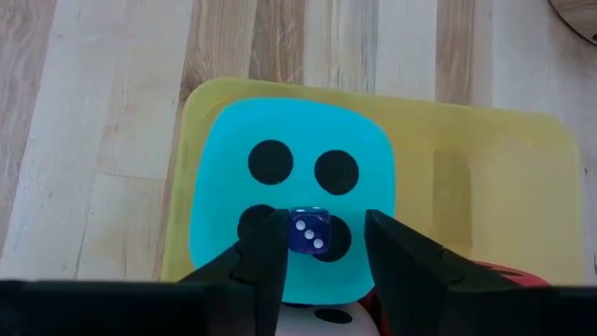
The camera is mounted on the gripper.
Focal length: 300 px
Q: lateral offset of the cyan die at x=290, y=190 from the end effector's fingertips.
1.4 cm left
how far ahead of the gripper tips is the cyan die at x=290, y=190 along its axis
0.8 cm
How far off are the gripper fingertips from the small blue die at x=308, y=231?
1.1 cm
